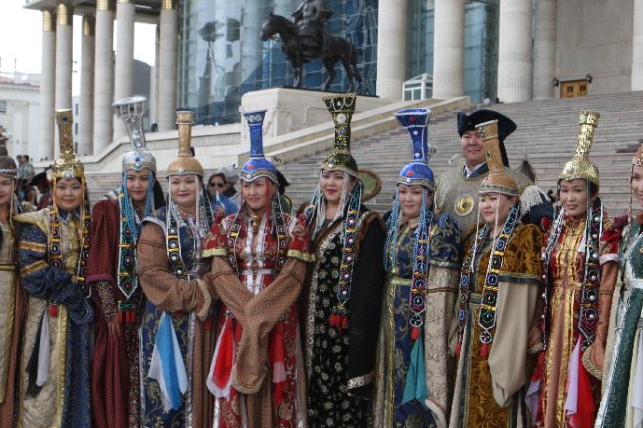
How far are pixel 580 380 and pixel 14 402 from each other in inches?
127

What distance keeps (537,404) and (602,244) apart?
0.91m

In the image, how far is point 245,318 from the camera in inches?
190

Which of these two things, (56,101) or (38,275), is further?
(56,101)

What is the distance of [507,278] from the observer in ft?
15.2

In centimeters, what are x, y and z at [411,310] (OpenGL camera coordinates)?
(51, -54, -492)

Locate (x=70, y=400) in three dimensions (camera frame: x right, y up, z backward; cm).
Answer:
(-148, -110, -505)

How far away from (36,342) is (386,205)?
834 centimetres

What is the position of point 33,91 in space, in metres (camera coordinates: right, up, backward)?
(-23.31, 9.89, -69.65)

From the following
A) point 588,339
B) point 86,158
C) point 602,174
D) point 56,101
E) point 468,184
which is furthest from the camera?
point 56,101

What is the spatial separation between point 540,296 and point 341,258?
115 cm

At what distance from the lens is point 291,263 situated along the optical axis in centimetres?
493

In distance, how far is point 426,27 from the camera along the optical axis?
32163 millimetres

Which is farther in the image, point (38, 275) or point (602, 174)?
point (602, 174)

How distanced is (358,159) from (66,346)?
43.0ft

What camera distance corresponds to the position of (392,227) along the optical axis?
511 cm

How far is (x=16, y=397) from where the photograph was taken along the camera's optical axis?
5.13 metres

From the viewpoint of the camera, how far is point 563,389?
4.44 meters

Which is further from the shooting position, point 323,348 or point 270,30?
point 270,30

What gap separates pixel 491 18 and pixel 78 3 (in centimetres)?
2384

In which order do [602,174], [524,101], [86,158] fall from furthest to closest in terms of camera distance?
[86,158], [524,101], [602,174]

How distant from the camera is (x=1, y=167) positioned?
5.18 m

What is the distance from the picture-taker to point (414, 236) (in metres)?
4.96
